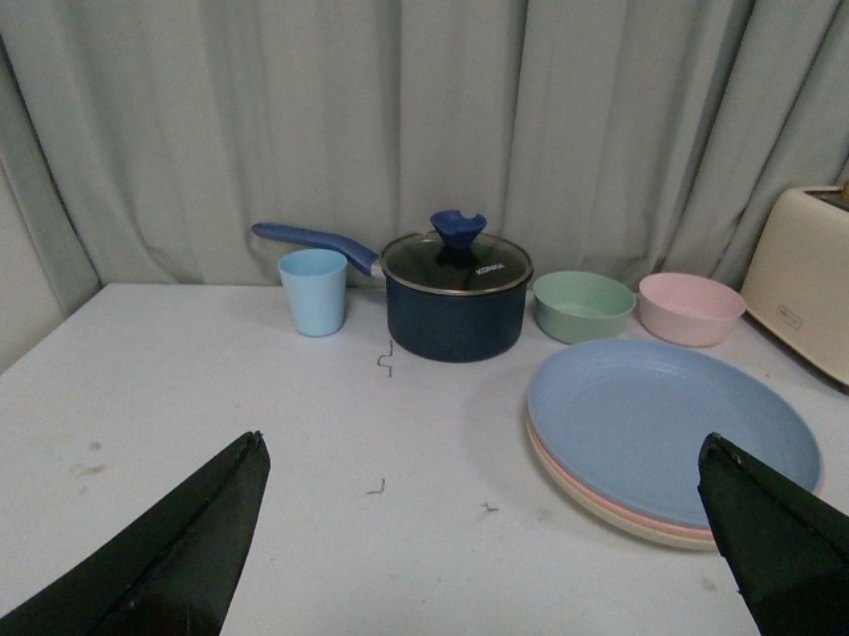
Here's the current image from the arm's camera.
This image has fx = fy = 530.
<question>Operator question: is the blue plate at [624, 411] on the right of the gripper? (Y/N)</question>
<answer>Y</answer>
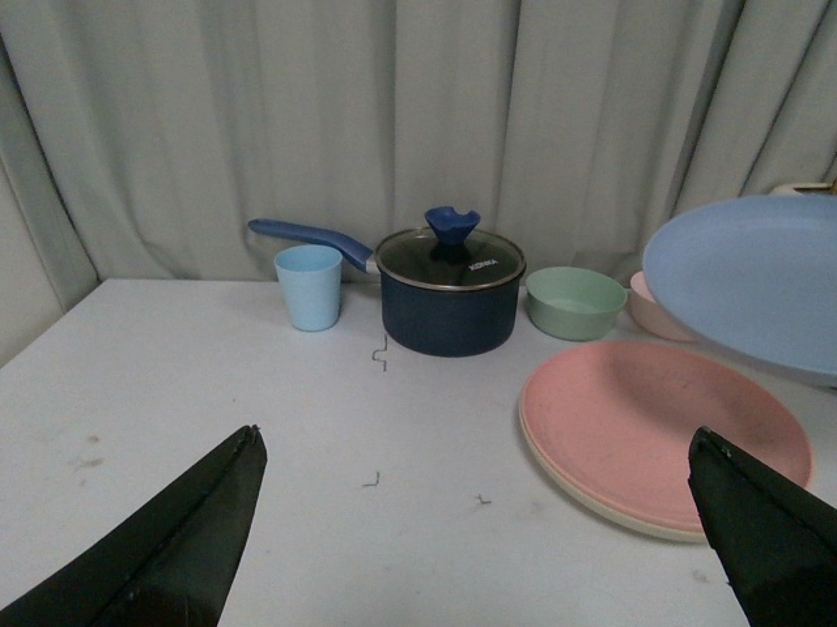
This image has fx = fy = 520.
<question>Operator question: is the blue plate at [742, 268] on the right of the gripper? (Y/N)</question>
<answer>Y</answer>
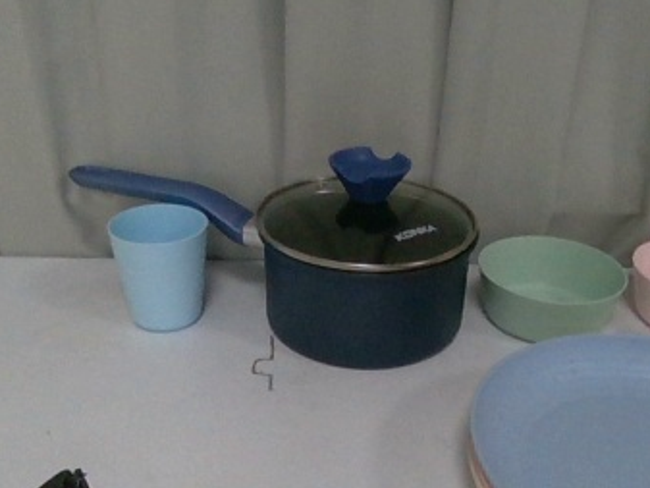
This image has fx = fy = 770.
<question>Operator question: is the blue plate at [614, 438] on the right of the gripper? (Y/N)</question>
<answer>Y</answer>
